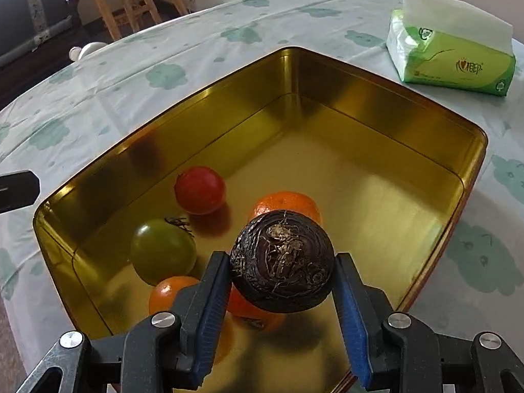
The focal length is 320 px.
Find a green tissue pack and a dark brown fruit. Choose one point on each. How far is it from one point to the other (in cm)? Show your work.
Green tissue pack: at (441, 41), depth ≈ 25.8 cm
Dark brown fruit: at (282, 257), depth ≈ 10.5 cm
Difference across the image ≈ 22.6 cm
Depth difference = 25.8 − 10.5 = 15.3 cm
Straight-line distance = √(difference across the image² + depth difference²) = √(22.6² + 15.3²) = 27.3 cm
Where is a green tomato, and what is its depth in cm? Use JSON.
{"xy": [163, 251], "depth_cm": 14.8}
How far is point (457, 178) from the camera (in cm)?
20.5
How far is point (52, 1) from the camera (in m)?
1.61
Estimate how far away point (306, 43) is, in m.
0.36
